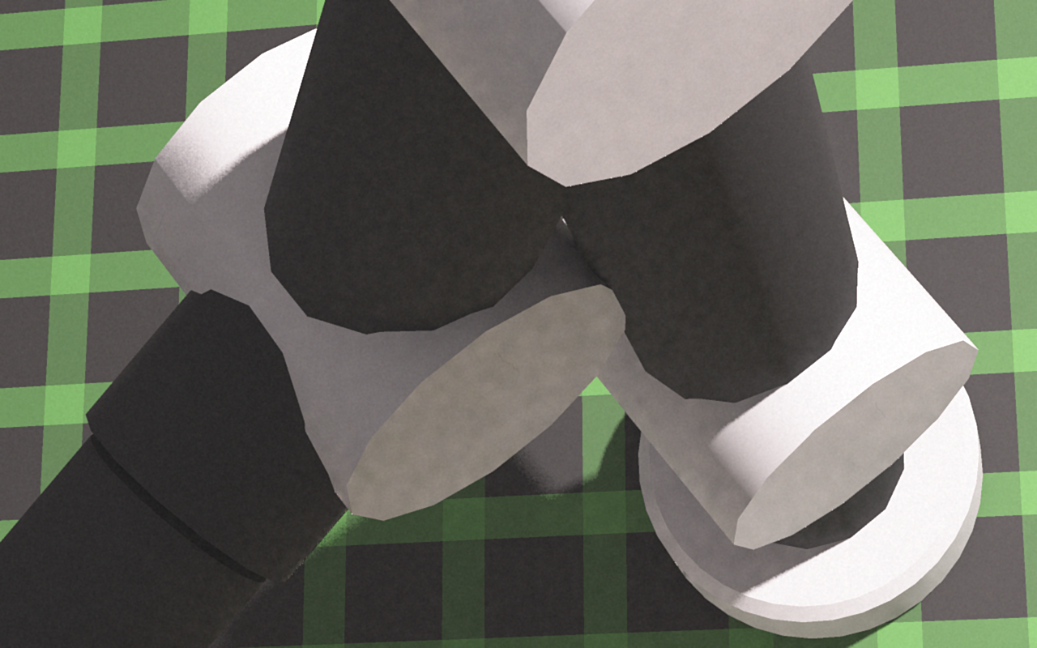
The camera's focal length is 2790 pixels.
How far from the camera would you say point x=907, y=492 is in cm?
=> About 83.8 centimetres.
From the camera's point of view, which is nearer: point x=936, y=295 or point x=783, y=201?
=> Point x=783, y=201.
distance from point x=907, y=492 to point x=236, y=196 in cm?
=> About 29.2 centimetres.
